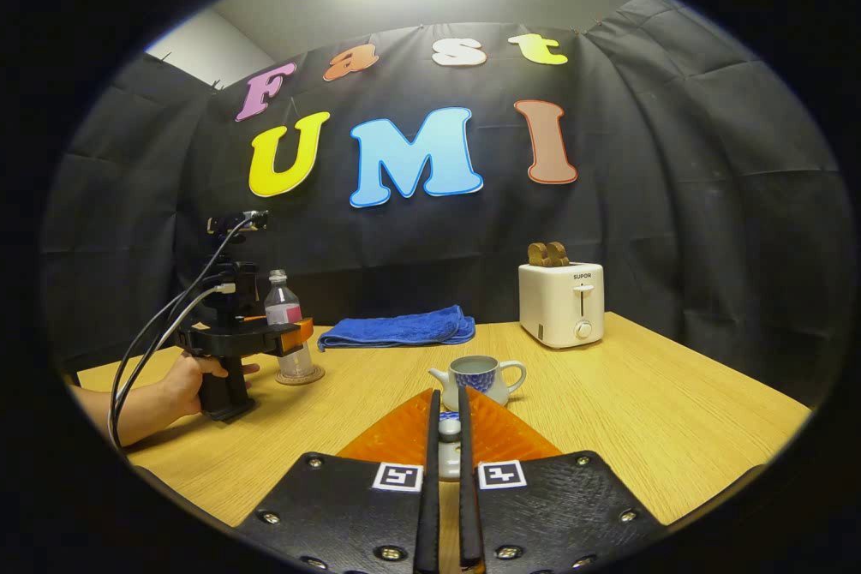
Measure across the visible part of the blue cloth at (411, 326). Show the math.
Real size ≈ 33.7 cm
Endpoints: (328, 331), (474, 323)
Size in pixels = √((474 - 328)² + (331 - 323)²) = 146 px
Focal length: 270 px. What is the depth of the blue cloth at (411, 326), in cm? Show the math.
Depth = focal length · real size / size in pixels = 270 · 33.7 / 146 = 62.3 cm
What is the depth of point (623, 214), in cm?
63.9
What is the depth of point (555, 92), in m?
0.649
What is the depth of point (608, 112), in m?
0.625
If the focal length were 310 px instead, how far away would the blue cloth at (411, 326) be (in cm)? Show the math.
Depth = focal length · real size / size in pixels = 310 · 33.7 / 146 = 71.6 cm
